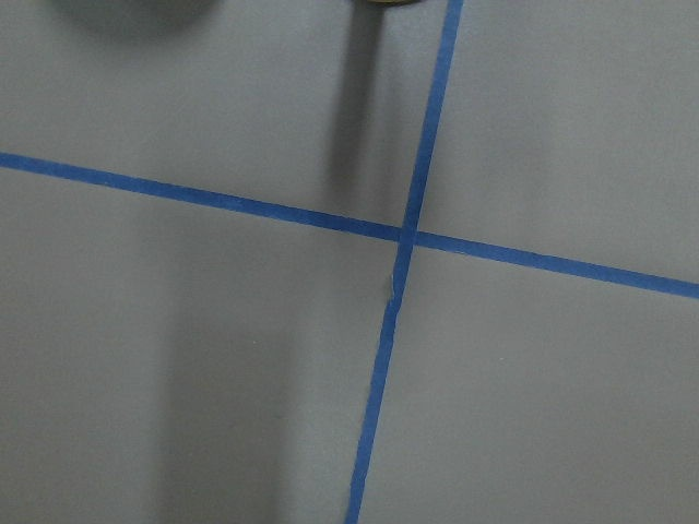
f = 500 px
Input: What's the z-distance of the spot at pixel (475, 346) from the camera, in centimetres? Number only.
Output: 34.0
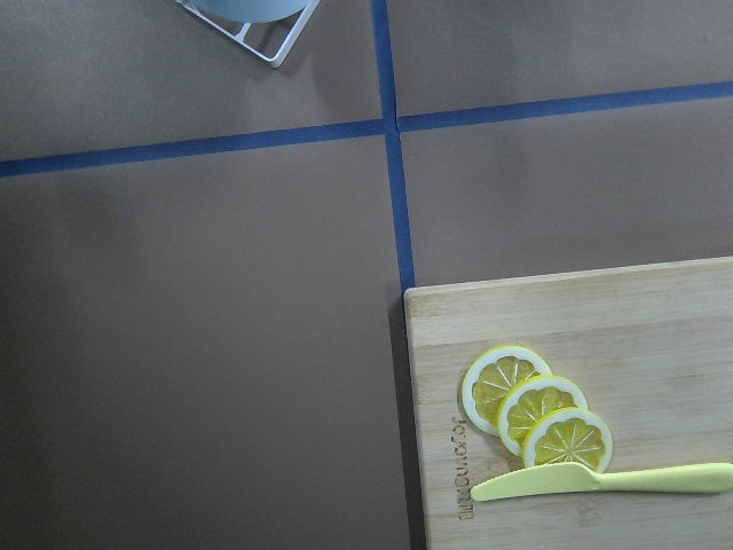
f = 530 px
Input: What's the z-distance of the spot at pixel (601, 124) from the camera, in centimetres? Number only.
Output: 34.2
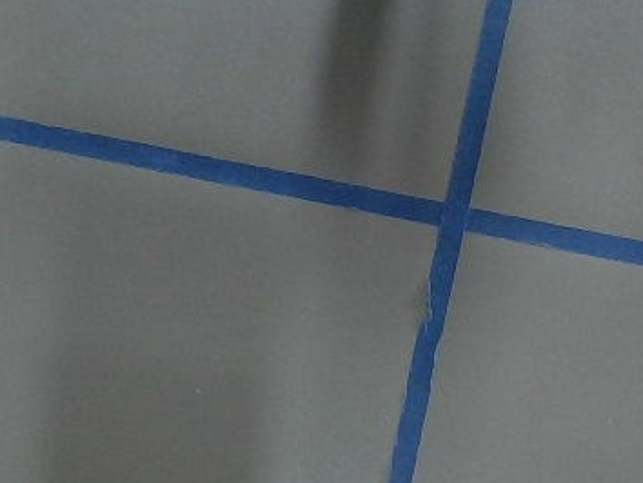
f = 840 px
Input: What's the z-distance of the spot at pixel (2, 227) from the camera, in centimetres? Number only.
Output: 34.6
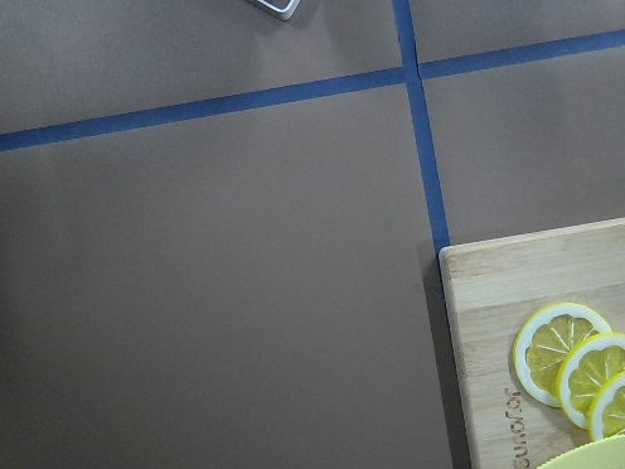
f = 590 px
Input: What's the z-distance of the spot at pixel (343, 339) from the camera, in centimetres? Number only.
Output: 35.0
